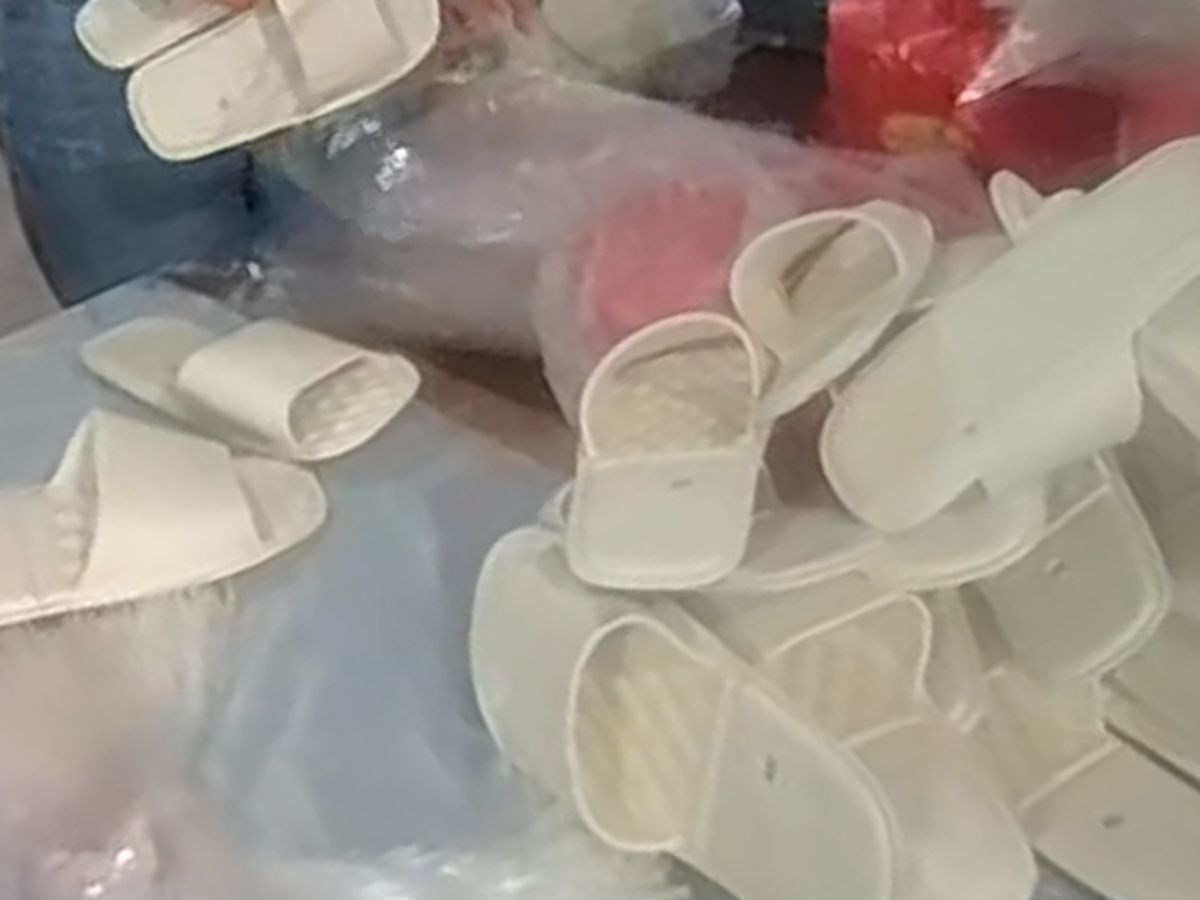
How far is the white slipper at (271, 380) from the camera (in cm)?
105.8
